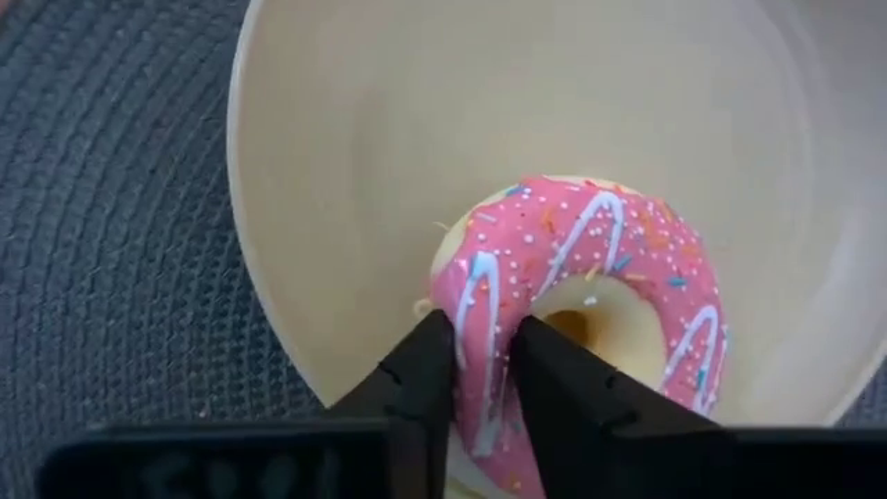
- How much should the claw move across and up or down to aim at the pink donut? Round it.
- Move the gripper 1 inch to the right and 1 inch up.
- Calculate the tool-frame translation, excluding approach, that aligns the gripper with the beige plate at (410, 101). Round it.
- Shift 1 inch to the left and 2 inches up.
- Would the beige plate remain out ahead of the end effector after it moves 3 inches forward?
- no
